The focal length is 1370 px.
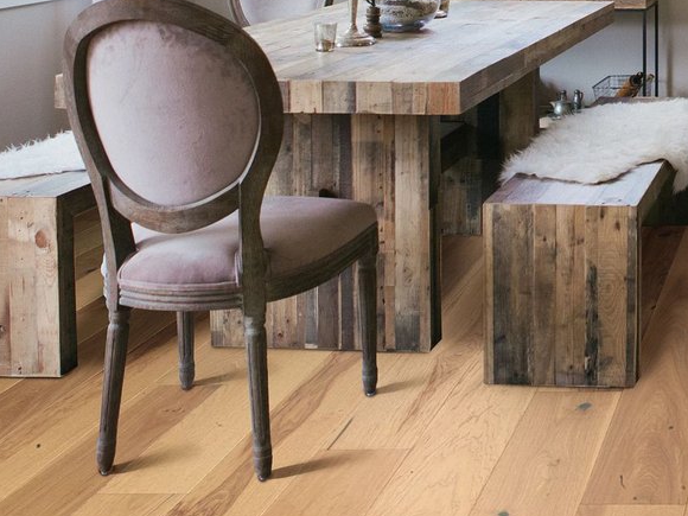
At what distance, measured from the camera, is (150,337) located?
349cm

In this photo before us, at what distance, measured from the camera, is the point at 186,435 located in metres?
2.76

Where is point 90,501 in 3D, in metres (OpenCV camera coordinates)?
(-0.45, 0.43, 2.44)

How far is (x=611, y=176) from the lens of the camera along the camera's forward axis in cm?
324

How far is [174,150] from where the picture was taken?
2404mm

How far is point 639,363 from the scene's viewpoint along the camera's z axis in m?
3.13

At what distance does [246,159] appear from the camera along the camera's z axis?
242 centimetres

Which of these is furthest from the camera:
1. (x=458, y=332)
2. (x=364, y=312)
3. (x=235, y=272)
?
(x=458, y=332)

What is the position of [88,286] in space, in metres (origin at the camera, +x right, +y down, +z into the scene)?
(-0.74, 0.08, 3.97)

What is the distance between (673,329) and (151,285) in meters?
1.48

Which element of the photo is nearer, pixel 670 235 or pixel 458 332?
pixel 458 332

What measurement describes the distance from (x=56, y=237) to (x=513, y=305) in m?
1.03

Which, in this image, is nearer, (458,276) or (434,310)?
(434,310)

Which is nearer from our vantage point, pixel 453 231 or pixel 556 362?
pixel 556 362

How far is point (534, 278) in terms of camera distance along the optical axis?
3.01 m

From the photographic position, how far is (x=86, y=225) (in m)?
4.79

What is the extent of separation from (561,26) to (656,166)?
0.62m

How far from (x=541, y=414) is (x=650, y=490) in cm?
44

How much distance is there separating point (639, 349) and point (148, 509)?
130 cm

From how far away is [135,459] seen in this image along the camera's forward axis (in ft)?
8.67

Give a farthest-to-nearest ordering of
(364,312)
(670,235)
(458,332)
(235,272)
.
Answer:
1. (670,235)
2. (458,332)
3. (364,312)
4. (235,272)

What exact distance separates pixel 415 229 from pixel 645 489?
0.99m

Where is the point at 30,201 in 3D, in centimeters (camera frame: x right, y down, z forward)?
(-71, -13, 308)
